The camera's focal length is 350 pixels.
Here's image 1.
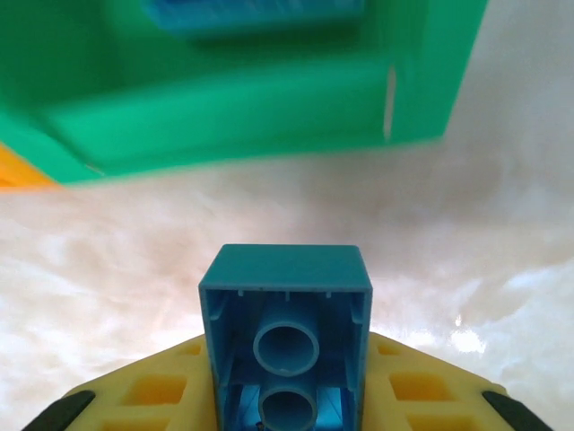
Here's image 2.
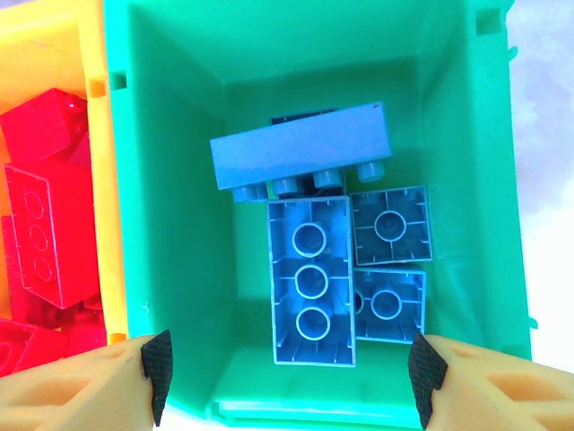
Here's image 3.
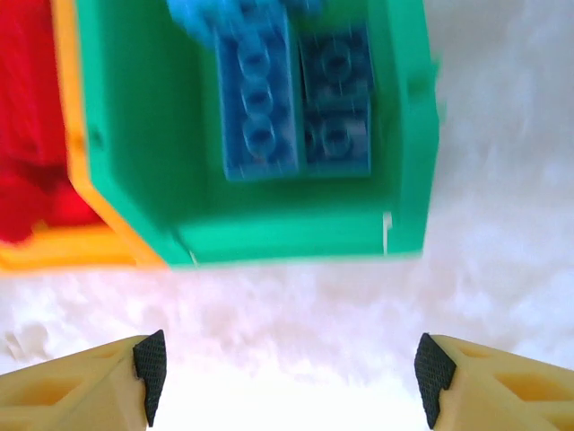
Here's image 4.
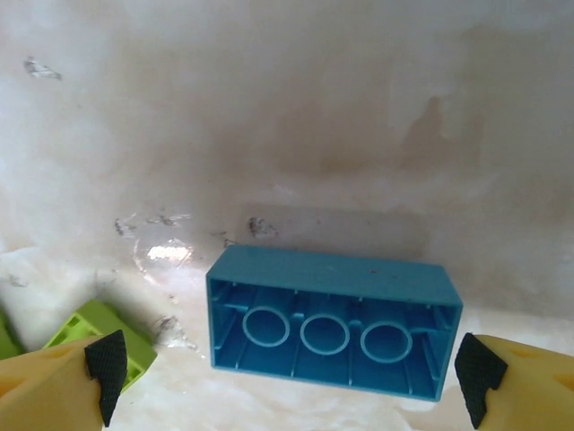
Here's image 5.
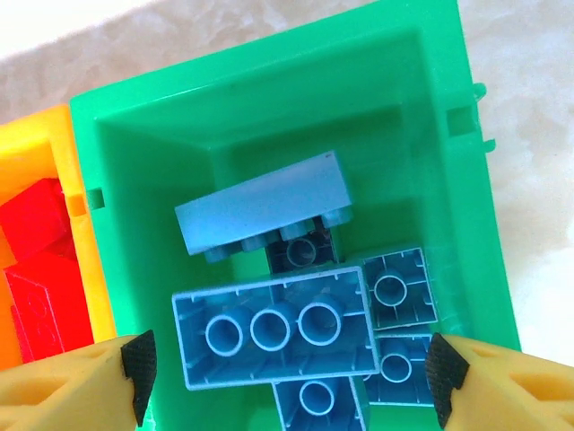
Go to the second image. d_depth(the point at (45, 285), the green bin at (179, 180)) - 3 cm.
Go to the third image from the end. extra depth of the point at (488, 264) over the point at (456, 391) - 10 cm.
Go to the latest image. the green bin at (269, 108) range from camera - 13 cm.
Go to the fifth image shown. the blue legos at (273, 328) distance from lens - 12 cm.
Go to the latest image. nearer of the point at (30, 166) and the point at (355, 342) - The point at (355, 342).
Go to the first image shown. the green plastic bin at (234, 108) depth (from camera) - 9 cm.
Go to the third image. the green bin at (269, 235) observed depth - 15 cm.
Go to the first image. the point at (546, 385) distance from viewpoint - 13 cm.
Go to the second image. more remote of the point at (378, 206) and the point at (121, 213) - The point at (378, 206).
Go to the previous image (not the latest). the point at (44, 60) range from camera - 10 cm.
